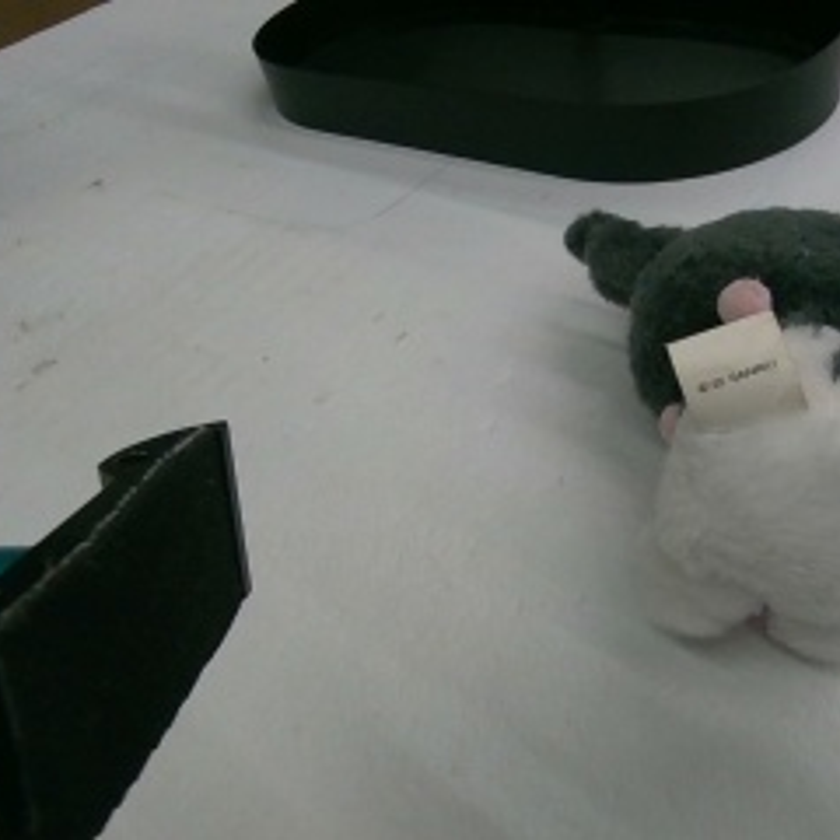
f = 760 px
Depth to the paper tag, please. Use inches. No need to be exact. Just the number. 5
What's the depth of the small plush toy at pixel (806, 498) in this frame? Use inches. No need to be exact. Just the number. 5
